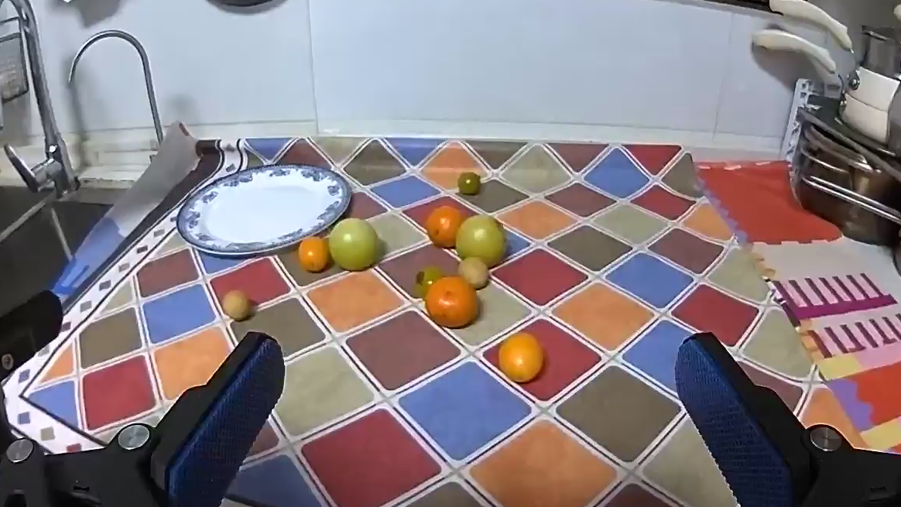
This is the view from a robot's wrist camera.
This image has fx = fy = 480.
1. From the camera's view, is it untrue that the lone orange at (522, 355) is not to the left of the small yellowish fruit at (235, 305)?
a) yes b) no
b
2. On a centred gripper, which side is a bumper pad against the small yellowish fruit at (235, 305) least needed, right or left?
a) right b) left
a
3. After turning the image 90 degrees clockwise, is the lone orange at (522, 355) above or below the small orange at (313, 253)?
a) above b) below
b
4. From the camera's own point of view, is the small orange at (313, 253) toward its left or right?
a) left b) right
a
